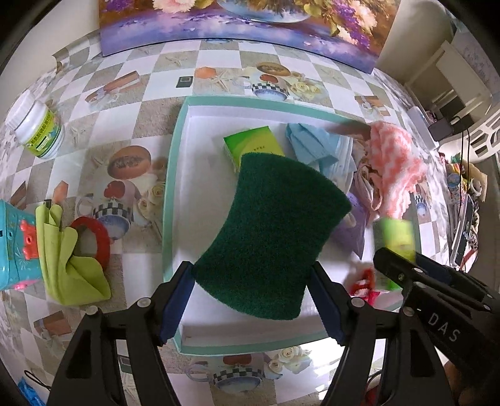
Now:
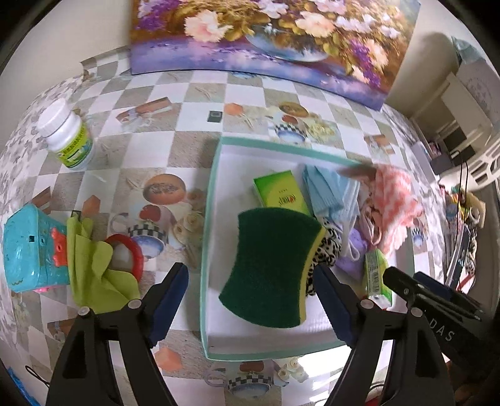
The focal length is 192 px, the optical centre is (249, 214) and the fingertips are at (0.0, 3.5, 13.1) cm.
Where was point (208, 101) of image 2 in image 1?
[178, 68]
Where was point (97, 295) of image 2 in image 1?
[66, 285]
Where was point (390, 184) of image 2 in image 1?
[389, 140]
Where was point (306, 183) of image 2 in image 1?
[290, 140]
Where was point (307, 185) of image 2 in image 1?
[291, 143]
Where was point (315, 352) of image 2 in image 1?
[311, 341]
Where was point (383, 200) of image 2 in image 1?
[382, 158]
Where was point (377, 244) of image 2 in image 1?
[378, 210]
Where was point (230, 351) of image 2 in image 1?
[211, 343]
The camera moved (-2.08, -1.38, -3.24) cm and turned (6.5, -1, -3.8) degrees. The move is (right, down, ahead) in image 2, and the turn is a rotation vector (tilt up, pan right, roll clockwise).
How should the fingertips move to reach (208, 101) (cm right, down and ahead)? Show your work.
In image 1: (178, 68)
Lens distortion: too large to triangulate
Depth ≈ 26.1 cm
Right of the camera ≈ -6.4 cm
Down from the camera ≈ -18.0 cm
Offset = (right, down, depth) - fingertips = (-6.4, -18.0, 26.1) - (0.0, 3.5, 13.1) = (-6.4, -21.5, 13.0) cm
Between the fingers? no
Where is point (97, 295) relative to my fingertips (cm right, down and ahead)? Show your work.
In image 1: (66, 285)
Lens distortion: too large to triangulate
Depth ≈ 13.1 cm
Right of the camera ≈ -14.8 cm
Down from the camera ≈ 7.8 cm
Offset = (right, down, depth) - fingertips = (-14.8, 7.8, 13.1) - (0.0, 3.5, 13.1) = (-14.8, 4.3, 0.0) cm
Between the fingers? no
